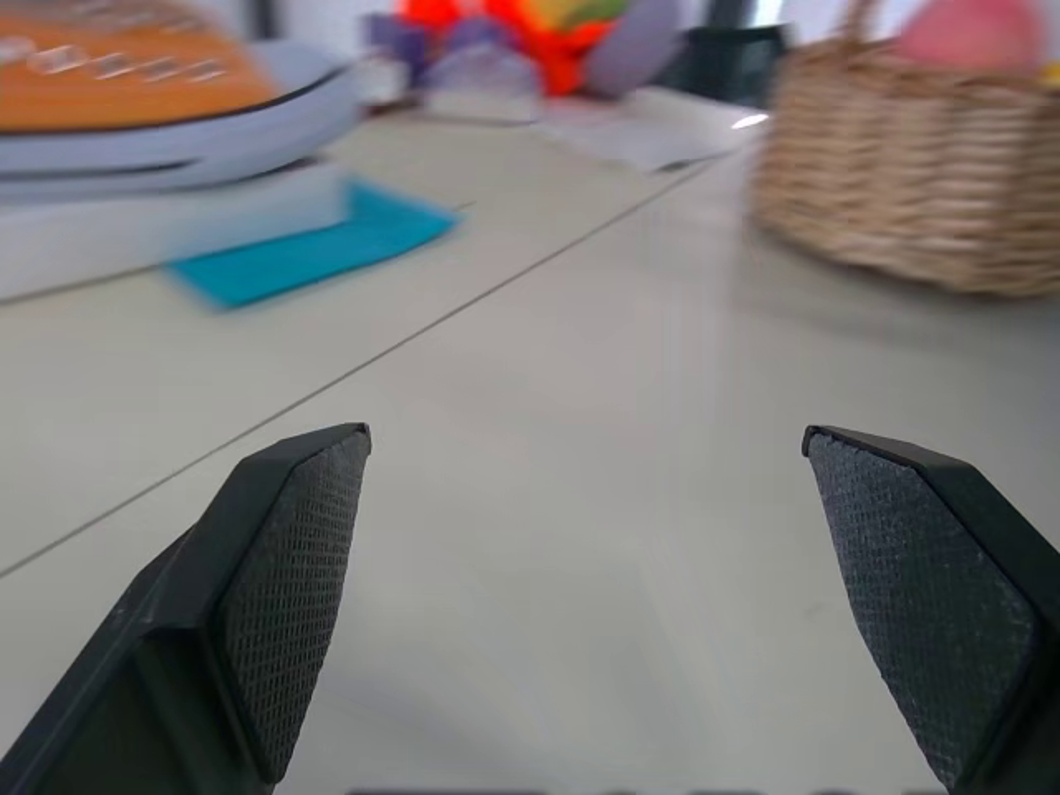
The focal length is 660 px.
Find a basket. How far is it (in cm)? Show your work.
Pixel: (878, 184)
Opposite edges: (895, 273), (947, 69)
Apparent size = sqrt((947 - 895)^2 + (273 - 69)^2) = 211 px
Physical size ≈ 9.6 cm
Distance = focal length * physical size / apparent size = 660 * 9.6 / 211 = 30.0 cm
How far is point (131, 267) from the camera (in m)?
0.292
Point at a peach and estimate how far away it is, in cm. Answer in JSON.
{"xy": [978, 30], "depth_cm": 29.9}
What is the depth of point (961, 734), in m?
0.066
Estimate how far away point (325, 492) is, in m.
0.084
